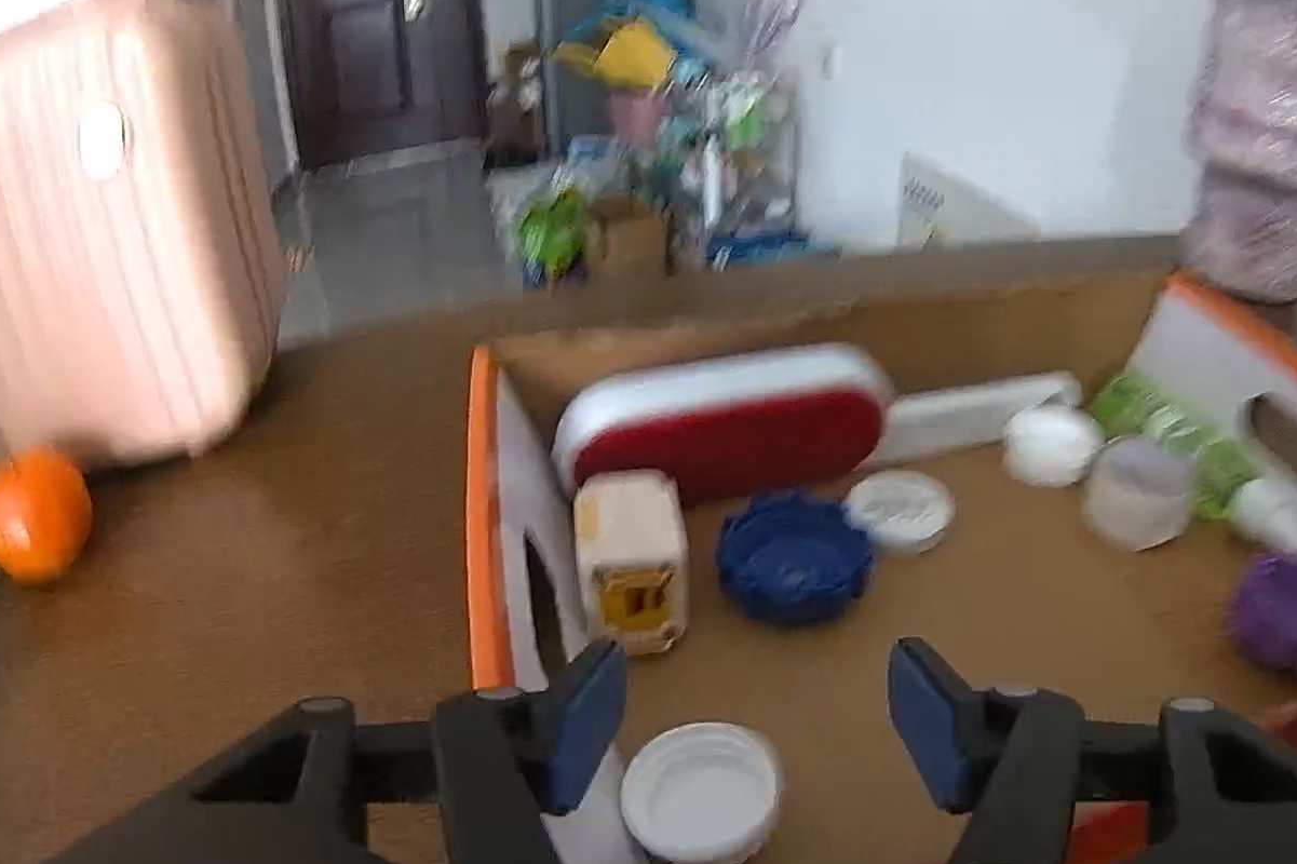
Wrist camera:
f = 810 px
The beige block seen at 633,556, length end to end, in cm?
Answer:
6.1 cm
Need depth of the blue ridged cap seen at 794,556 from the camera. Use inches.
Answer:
10.5 in
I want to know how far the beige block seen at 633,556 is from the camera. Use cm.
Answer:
24.0 cm
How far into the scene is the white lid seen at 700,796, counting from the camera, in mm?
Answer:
192 mm
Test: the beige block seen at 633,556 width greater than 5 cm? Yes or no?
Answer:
no
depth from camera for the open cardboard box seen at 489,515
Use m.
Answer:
0.207 m
